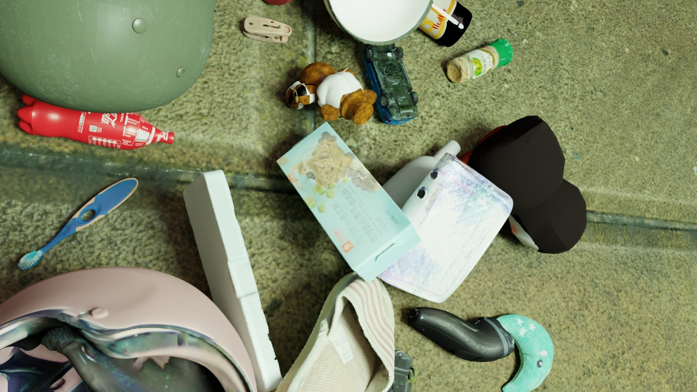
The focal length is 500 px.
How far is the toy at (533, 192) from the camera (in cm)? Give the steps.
Endpoints: (494, 128), (576, 243)
True size ≈ 18.8 cm
Size in the image = √((576 - 494)² + (243 - 128)²) = 141 px
Distance from the camera = focal length × true size / size in the image = 500 × 18.8 / 141 = 66.7 cm
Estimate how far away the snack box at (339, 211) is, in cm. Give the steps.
Endpoints: (300, 140), (395, 262)
True size ≈ 16.7 cm
Size in the image = √((395 - 300)² + (262 - 140)²) = 155 px
Distance from the camera = focal length × true size / size in the image = 500 × 16.7 / 155 = 53.9 cm
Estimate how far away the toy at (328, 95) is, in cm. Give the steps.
Endpoints: (286, 90), (373, 112)
True size ≈ 10.6 cm
Size in the image = √((373 - 286)² + (112 - 90)²) = 90 px
Distance from the camera = focal length × true size / size in the image = 500 × 10.6 / 90 = 58.9 cm
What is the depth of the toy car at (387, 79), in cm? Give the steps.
Endpoints: (378, 45), (404, 122)
True size ≈ 10.9 cm
Size in the image = √((404 - 378)² + (122 - 45)²) = 81 px
Distance from the camera = focal length × true size / size in the image = 500 × 10.9 / 81 = 67.3 cm
